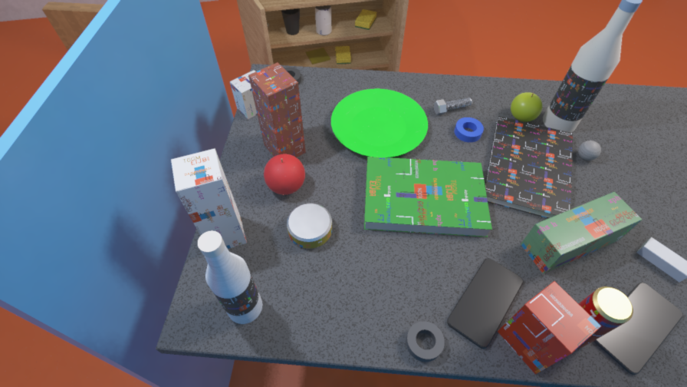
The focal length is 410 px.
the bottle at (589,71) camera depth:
32.0 inches
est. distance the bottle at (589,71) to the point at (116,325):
40.0 inches
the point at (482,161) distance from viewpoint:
35.2 inches
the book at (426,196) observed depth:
31.6 inches
